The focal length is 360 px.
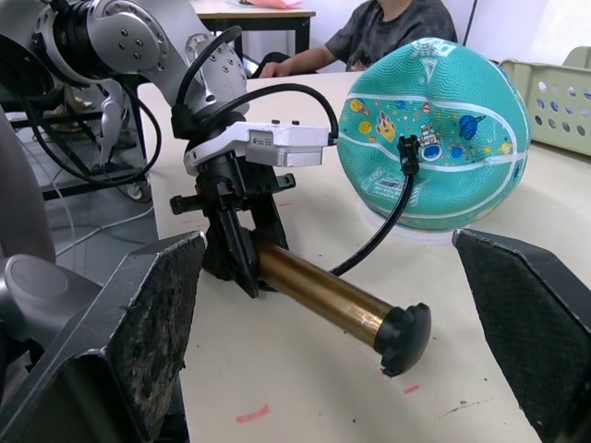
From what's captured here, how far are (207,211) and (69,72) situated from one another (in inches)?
6.70

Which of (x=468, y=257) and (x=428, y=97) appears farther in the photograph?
(x=428, y=97)

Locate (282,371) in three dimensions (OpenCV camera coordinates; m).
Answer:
(-0.009, 0.103, 0.243)

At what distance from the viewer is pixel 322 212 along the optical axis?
1.290 ft

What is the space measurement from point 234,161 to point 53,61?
18.0cm

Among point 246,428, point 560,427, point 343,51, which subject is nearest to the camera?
point 560,427

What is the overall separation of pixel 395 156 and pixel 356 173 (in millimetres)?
39

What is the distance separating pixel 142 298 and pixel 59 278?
413 millimetres

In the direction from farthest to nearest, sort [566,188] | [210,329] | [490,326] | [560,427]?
[566,188] → [210,329] → [490,326] → [560,427]

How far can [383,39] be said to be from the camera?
117.5cm

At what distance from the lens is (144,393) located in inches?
2.54

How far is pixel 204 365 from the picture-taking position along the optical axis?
24.5 cm

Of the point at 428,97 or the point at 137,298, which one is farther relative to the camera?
the point at 428,97

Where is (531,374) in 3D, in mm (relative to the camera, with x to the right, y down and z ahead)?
(47, 31, 71)

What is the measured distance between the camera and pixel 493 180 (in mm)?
279

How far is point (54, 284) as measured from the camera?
389mm

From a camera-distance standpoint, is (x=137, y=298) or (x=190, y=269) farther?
(x=190, y=269)

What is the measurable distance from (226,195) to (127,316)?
20.9 cm

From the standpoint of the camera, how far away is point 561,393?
6.3cm

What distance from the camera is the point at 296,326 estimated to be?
0.272 meters

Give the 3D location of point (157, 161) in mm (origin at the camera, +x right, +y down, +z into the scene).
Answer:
(-182, -76, 478)

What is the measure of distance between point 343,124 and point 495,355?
313 mm

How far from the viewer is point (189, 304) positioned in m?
0.089
